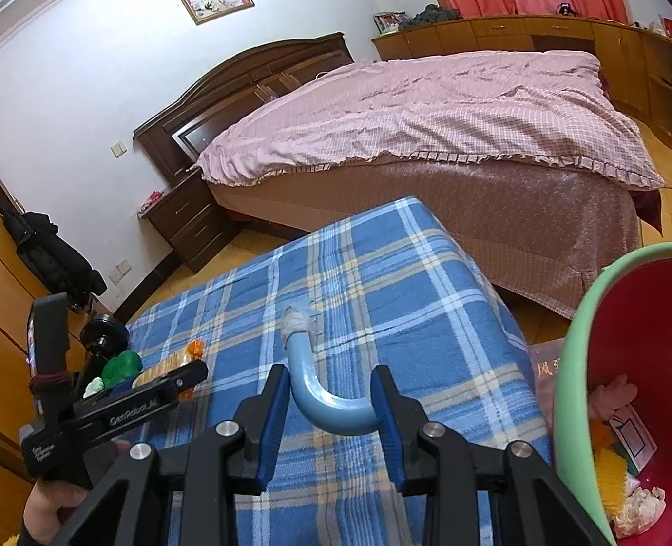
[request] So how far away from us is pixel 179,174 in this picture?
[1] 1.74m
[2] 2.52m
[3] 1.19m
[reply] [1]
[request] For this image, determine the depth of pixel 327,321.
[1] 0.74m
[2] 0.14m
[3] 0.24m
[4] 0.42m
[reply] [3]
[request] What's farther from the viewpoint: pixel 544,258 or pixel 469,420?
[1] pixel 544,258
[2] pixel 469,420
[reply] [1]
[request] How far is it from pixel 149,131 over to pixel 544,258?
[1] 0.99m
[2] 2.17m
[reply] [2]
